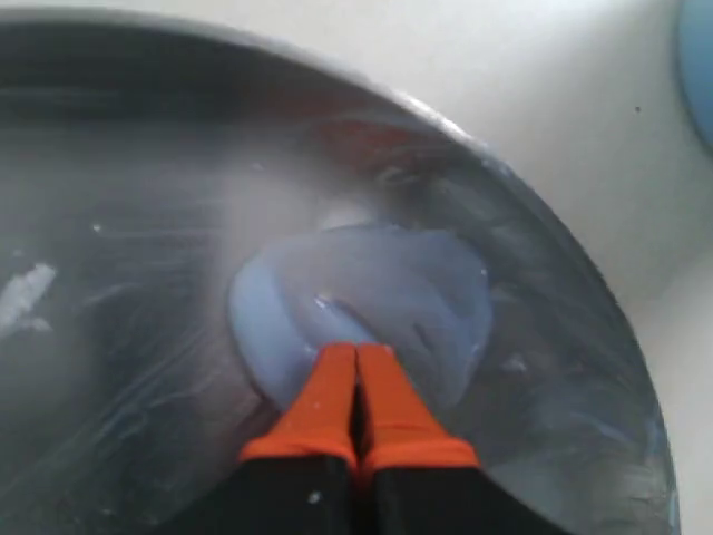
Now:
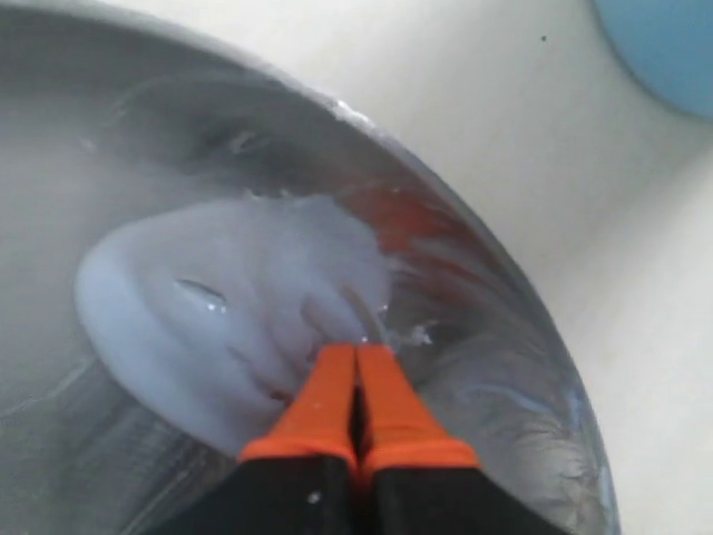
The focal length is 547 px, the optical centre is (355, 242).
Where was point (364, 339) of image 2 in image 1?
[467, 363]
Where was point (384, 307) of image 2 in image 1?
[487, 334]
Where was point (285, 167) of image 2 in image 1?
[418, 199]
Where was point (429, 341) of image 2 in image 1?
[524, 368]
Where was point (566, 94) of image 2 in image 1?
[653, 154]
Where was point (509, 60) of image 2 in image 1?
[609, 120]
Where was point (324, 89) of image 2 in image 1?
[455, 131]
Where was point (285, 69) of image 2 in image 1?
[424, 110]
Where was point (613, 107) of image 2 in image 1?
[690, 170]
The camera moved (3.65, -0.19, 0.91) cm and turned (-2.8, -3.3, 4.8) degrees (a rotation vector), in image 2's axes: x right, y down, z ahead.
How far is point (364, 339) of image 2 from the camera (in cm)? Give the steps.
Match in image 1: (467, 363)
Lens distortion: small
Corrected for the turn = (467, 363) rotated by (2.8, 3.3, -4.8) degrees = (508, 326)
Parallax in x = 508 - 364 = 144 px
Pixels from centre = 508 - 355 = 153 px
Depth = (focal length * move right - pixels from centre * move ahead) / parallax = (547 * 3.65 - 153 * 0.91) / 144 = (1996.55 - 139.23) / 144 = 1857.32 / 144 = 12.9 cm
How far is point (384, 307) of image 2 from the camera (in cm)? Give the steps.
Match in image 1: (487, 334)
Lens distortion: small
Corrected for the turn = (487, 334) rotated by (2.8, 3.3, -4.8) degrees = (526, 295)
Parallax in x = 526 - 384 = 142 px
Pixels from centre = 526 - 355 = 171 px
Depth = (focal length * move right - pixels from centre * move ahead) / parallax = (547 * 3.65 - 171 * 0.91) / 142 = (1996.55 - 155.61) / 142 = 1840.94 / 142 = 13.0 cm
